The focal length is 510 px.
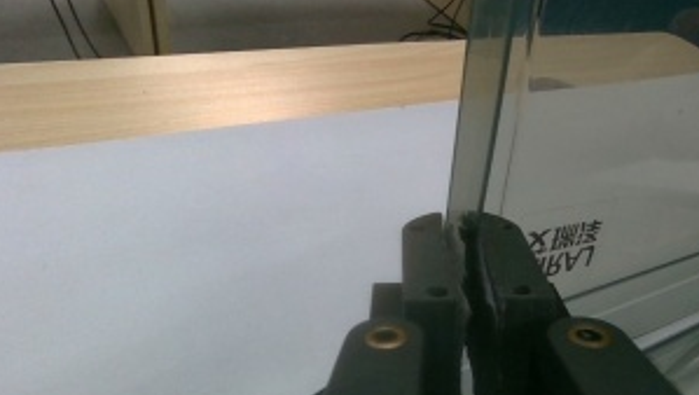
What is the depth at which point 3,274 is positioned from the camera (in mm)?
169

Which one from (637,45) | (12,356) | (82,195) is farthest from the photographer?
(82,195)

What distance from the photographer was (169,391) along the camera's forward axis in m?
0.148

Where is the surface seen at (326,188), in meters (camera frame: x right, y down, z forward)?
(-0.009, -0.004, 0.219)

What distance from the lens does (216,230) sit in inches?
7.64

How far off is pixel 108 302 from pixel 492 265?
131 millimetres

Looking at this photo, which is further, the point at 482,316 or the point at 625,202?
the point at 625,202

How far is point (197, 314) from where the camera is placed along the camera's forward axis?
16.7cm

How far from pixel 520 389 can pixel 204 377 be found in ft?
0.354

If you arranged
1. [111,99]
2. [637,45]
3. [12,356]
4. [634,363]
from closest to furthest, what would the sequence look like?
[634,363]
[637,45]
[12,356]
[111,99]

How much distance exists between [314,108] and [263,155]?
3.27 inches

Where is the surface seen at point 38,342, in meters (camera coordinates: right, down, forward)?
(-0.089, 0.042, 0.154)

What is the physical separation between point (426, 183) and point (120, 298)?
0.429ft

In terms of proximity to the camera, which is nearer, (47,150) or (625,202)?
(625,202)

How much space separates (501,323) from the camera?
7.3 cm

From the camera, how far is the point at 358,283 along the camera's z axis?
18.4 centimetres

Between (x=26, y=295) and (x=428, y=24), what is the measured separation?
1951mm

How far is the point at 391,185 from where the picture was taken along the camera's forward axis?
0.227m

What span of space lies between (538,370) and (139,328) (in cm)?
13.1

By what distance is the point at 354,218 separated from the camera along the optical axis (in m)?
0.208

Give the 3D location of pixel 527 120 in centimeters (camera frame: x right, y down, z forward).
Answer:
(3.8, -1.7, 10.6)

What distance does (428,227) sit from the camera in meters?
0.103

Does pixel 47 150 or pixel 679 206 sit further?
pixel 47 150
